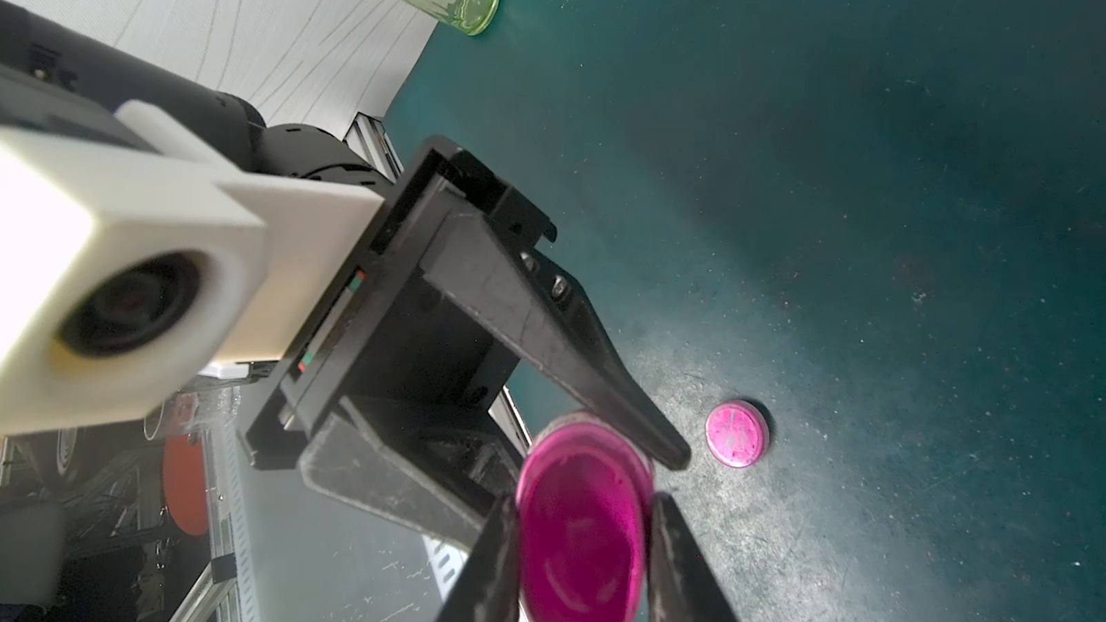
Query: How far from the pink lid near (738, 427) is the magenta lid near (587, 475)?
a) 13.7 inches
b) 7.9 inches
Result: b
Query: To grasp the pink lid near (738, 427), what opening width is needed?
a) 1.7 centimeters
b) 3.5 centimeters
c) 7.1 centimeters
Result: b
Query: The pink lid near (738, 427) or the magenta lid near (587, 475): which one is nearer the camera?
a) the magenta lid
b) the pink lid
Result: a
